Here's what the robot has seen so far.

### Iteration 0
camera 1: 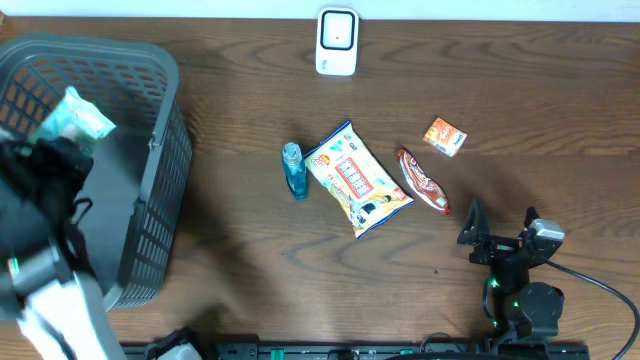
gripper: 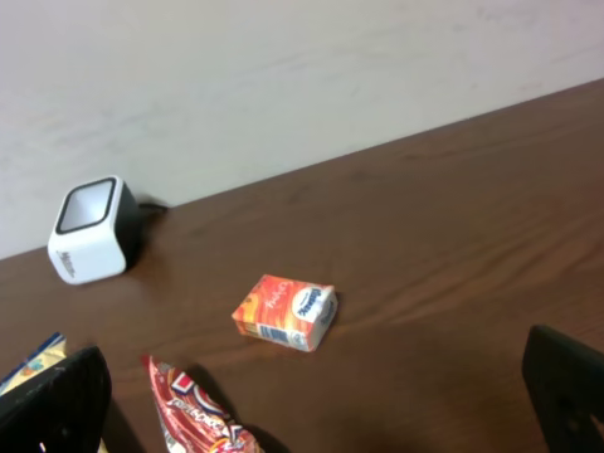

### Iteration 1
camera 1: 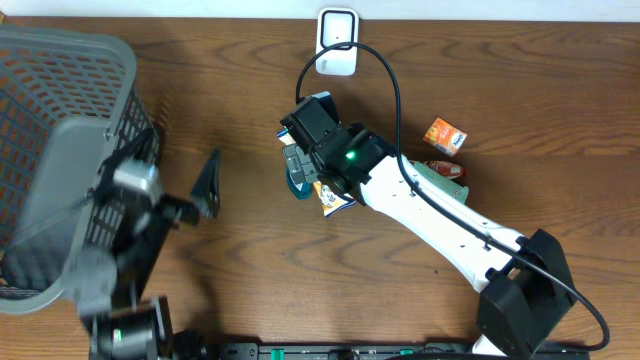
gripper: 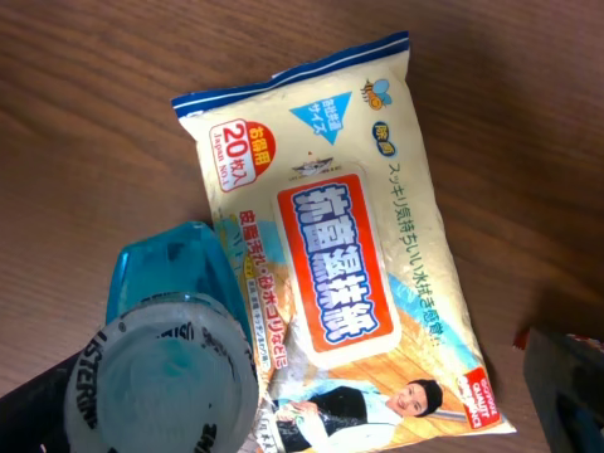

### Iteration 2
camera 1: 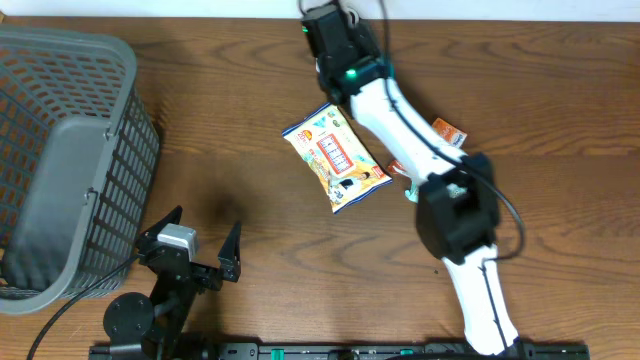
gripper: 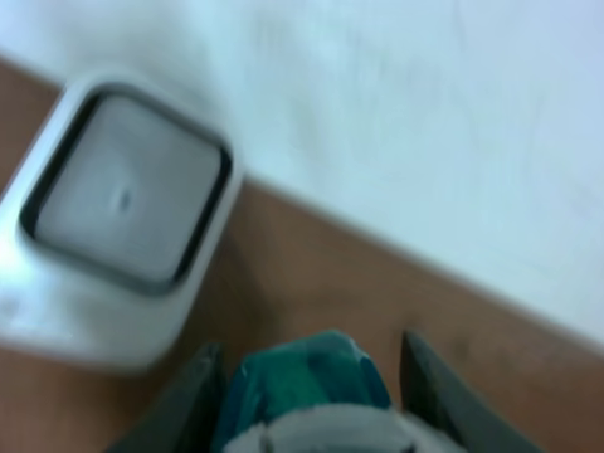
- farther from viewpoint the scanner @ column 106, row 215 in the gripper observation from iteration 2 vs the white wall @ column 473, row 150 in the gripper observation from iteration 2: the white wall
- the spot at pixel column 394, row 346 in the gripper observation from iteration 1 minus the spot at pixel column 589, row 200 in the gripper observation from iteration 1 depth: -5.5 cm
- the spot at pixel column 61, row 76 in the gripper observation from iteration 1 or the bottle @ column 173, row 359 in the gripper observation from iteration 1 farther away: the spot at pixel column 61, row 76 in the gripper observation from iteration 1
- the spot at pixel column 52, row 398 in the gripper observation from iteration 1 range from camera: 7.0 cm
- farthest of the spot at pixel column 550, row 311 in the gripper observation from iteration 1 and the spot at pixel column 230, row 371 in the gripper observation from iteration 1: the spot at pixel column 550, row 311 in the gripper observation from iteration 1
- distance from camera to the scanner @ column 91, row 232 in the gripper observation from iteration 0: 46.9 cm
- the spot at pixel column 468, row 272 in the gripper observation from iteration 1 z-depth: 25.0 cm
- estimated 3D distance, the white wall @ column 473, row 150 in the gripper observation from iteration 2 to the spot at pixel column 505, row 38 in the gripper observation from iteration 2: 8.1 cm
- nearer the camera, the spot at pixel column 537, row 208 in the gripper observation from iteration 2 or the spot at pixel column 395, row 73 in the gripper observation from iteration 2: the spot at pixel column 395, row 73 in the gripper observation from iteration 2
